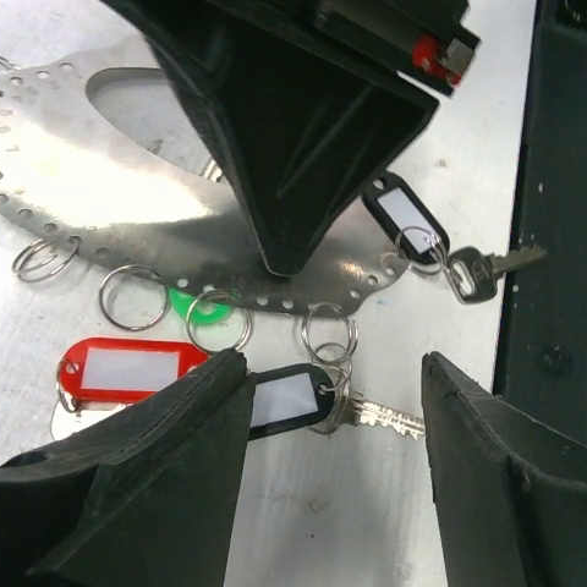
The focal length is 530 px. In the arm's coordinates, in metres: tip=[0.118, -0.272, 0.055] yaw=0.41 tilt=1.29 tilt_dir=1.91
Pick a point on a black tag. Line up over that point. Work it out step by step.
Black tag: pixel (294, 404)
Going straight down, the gripper lands at: (306, 394)
Gap right in the picture: about -0.004 m
Gap up in the picture: about -0.004 m
Picture right, in the arm's axes = (cos(yaw), sin(yaw)) = (cos(0.41), sin(0.41)) = (0.917, 0.399)
Picture up, in the arm's axes = (-sin(yaw), cos(yaw)) = (-0.399, 0.917)
Move = gap right * picture right + gap up * picture up = -0.004 * (0.917, 0.399) + (-0.004) * (-0.399, 0.917) = (-0.002, -0.005) m
Goal = tip + move = (0.118, -0.272) + (-0.002, -0.005) = (0.116, -0.277) m
Distance to move = sqrt((-0.002)^2 + (-0.005)^2) = 0.005 m
Lined up to begin with (within 0.02 m)? 0.005 < 0.02, so yes
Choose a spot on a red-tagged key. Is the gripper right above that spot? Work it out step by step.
Red-tagged key: pixel (114, 369)
Going straight down, the gripper lands at: (306, 394)
Gap right in the picture: about -0.066 m
Gap up in the picture: about 0.005 m
Picture right, in the arm's axes = (cos(yaw), sin(yaw)) = (cos(0.41), sin(0.41)) = (0.917, 0.399)
Picture up, in the arm's axes = (-sin(yaw), cos(yaw)) = (-0.399, 0.917)
Move = gap right * picture right + gap up * picture up = -0.066 * (0.917, 0.399) + 0.005 * (-0.399, 0.917) = (-0.063, -0.022) m
Goal = tip + move = (0.118, -0.272) + (-0.063, -0.022) = (0.055, -0.294) m
Distance to move = sqrt((-0.063)^2 + (-0.022)^2) = 0.067 m
Lined up (within 0.02 m)? 0.067 >= 0.02, so no
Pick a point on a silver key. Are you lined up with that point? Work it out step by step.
Silver key: pixel (477, 269)
Going straight down, the gripper lands at: (306, 394)
Gap right in the picture: about 0.073 m
Gap up in the picture: about 0.059 m
Picture right, in the arm's axes = (cos(yaw), sin(yaw)) = (cos(0.41), sin(0.41)) = (0.917, 0.399)
Picture up, in the arm's axes = (-sin(yaw), cos(yaw)) = (-0.399, 0.917)
Move = gap right * picture right + gap up * picture up = 0.073 * (0.917, 0.399) + 0.059 * (-0.399, 0.917) = (0.043, 0.083) m
Goal = tip + move = (0.118, -0.272) + (0.043, 0.083) = (0.161, -0.189) m
Distance to move = sqrt(0.043^2 + 0.083^2) = 0.093 m
Lined up (within 0.02 m)? 0.093 >= 0.02, so no
